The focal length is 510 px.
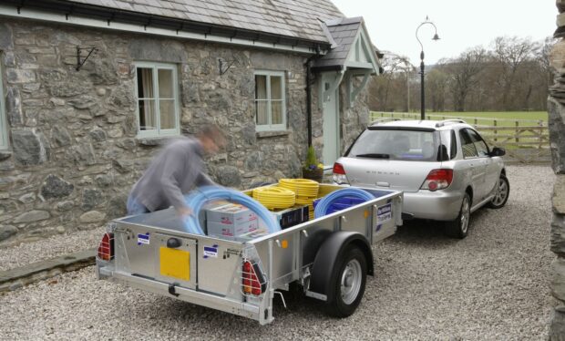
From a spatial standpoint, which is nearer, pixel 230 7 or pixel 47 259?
pixel 47 259

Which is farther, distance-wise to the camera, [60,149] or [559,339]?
[60,149]

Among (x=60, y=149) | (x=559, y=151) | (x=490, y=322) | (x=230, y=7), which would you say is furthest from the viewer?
(x=230, y=7)

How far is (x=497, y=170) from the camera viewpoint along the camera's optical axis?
9023 millimetres

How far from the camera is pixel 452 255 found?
671 centimetres

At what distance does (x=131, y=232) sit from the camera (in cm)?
444

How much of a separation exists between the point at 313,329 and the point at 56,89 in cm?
530

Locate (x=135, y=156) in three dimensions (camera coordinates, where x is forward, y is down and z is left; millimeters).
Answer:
(8516, -237, 2470)

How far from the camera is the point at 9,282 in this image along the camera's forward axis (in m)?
5.41

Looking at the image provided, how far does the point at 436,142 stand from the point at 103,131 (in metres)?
5.08

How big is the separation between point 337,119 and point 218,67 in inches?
201

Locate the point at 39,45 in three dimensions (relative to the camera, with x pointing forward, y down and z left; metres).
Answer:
(7.21, -1.78, 3.45)

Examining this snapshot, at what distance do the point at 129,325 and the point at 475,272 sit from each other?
3943 millimetres

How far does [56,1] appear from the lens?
276 inches

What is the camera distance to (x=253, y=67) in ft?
35.4

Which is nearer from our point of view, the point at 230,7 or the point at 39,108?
the point at 39,108

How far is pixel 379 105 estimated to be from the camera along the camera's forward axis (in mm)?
58844

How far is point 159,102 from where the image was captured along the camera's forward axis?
9.11 metres

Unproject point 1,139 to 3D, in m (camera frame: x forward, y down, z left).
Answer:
(6.91, -0.42, 3.83)

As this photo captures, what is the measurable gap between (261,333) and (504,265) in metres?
3.43

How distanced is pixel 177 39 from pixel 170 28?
38 cm

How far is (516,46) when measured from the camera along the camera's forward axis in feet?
188

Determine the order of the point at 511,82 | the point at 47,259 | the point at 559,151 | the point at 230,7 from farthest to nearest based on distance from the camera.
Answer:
the point at 511,82
the point at 230,7
the point at 47,259
the point at 559,151
